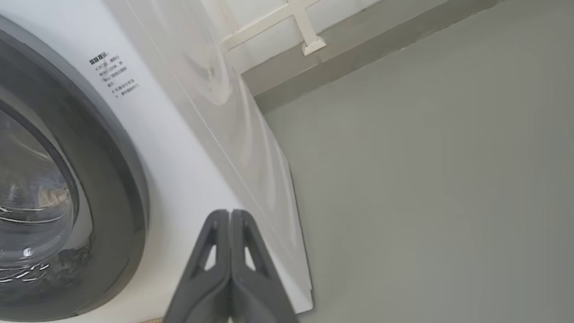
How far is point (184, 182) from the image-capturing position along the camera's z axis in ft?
1.364

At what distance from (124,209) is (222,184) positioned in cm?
11.2

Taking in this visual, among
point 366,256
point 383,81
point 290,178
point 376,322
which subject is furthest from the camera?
point 383,81

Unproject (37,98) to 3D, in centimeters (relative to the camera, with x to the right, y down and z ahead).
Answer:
(-22.9, -5.8, 30.8)

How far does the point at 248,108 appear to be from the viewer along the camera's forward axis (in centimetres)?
68.3

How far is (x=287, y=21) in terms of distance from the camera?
115.2 centimetres

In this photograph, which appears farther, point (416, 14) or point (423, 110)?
point (416, 14)

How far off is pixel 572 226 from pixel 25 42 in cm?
66.3

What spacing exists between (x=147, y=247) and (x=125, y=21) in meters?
0.284

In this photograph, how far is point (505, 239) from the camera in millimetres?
554

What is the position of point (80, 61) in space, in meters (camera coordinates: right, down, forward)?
(-0.196, -0.095, 0.325)

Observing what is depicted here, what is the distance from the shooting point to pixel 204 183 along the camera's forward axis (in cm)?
42.0

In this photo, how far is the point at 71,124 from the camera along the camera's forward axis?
12.90 inches

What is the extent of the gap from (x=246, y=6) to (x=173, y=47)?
2.410ft

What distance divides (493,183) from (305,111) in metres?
0.525

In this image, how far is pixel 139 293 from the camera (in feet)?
1.693

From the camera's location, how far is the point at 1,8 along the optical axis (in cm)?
28.9

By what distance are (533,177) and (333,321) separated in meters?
0.365

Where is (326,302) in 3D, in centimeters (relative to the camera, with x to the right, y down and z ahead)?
(5.8, 21.5, 58.9)

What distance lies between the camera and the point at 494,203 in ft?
1.990

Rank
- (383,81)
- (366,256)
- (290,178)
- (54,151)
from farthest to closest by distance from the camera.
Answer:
(383,81) → (290,178) → (366,256) → (54,151)

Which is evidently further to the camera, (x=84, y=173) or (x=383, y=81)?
(x=383, y=81)

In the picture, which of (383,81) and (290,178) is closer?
(290,178)
